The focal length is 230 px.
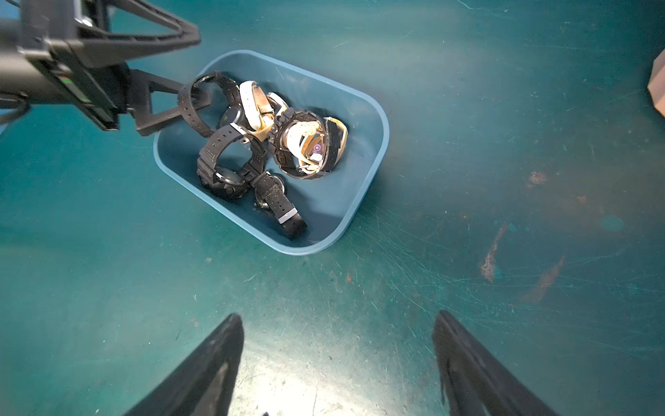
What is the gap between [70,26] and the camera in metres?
0.154

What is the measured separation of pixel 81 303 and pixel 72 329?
0.027m

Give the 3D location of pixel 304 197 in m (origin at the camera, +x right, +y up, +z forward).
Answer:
(-0.032, 0.004, 0.283)

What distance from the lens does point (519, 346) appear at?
0.207 meters

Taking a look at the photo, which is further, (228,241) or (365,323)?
(228,241)

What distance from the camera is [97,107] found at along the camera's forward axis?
205mm

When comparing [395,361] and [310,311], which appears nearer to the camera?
[395,361]

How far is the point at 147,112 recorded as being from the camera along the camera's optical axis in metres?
0.234

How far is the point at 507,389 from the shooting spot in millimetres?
62

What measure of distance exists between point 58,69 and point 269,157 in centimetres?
18.4

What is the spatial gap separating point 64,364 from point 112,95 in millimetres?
288

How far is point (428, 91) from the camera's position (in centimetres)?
30.7

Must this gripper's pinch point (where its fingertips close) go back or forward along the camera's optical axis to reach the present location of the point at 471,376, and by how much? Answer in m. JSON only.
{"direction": "back", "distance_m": 0.019}

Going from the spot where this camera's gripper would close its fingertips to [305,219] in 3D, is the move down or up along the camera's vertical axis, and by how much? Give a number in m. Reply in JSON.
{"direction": "up", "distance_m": 0.031}

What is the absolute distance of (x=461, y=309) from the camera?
0.223m

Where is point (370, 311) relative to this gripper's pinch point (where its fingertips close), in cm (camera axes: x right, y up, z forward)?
(3.5, -5.3, 14.0)

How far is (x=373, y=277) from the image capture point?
0.244 m

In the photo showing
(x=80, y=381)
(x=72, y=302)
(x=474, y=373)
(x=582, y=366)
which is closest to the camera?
(x=474, y=373)

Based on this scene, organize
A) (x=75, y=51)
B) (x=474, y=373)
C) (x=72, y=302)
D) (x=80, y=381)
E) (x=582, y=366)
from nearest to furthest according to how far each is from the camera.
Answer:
1. (x=474, y=373)
2. (x=75, y=51)
3. (x=582, y=366)
4. (x=80, y=381)
5. (x=72, y=302)

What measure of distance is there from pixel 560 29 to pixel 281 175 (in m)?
0.409

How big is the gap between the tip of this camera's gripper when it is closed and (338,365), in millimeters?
161

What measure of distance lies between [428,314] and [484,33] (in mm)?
353

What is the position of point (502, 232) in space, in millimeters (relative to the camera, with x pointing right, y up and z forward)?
(176, -31, 239)

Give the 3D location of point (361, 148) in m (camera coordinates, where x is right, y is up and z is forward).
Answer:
(0.038, 0.060, 0.287)

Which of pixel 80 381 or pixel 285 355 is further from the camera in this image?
pixel 80 381

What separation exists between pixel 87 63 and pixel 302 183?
0.200 metres

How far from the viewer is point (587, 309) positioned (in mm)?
209
